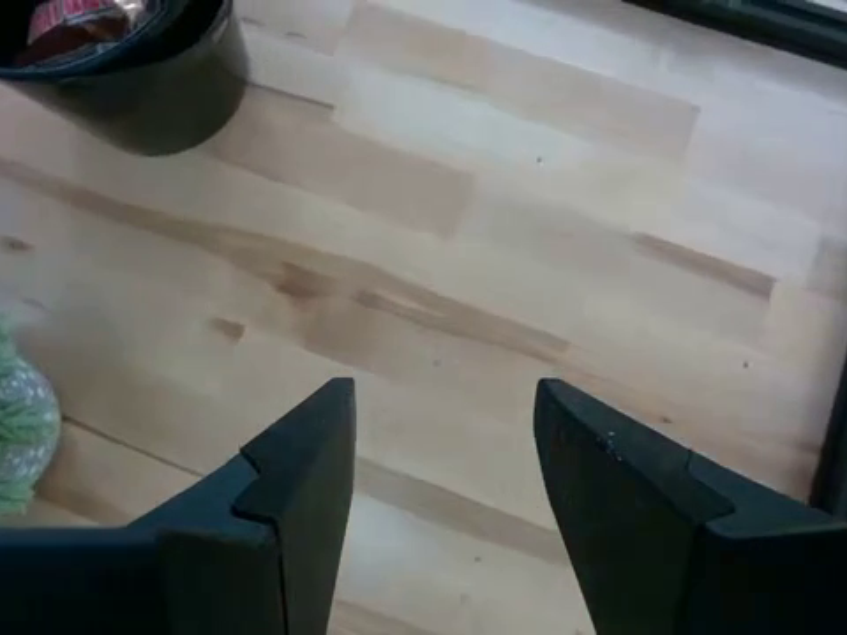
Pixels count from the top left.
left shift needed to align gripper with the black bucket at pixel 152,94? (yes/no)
yes
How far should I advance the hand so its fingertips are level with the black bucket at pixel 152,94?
Approx. 20.0 centimeters.
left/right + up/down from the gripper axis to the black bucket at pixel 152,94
Left 13.3 centimeters, up 5.8 centimeters.
